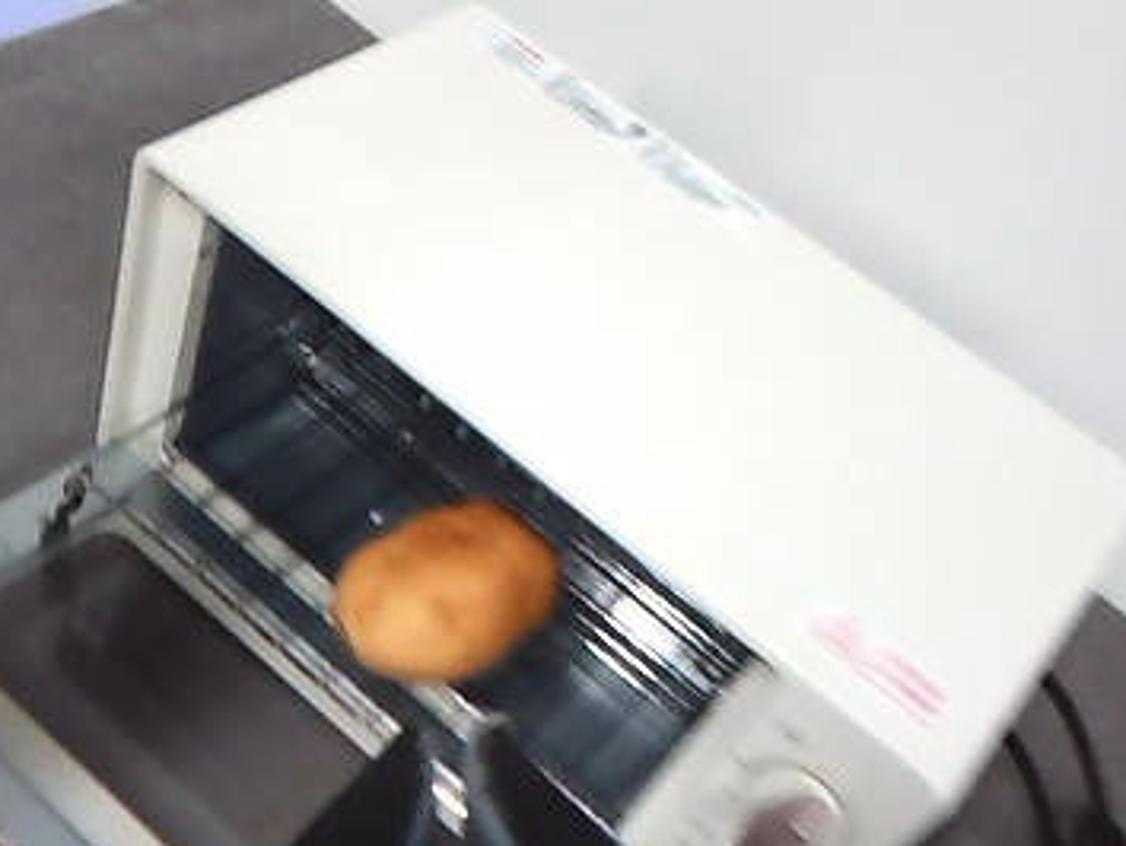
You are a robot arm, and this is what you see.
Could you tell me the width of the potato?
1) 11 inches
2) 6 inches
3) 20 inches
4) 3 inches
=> 4
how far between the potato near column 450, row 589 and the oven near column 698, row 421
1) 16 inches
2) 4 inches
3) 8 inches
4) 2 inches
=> 2
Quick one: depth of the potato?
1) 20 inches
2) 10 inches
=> 1
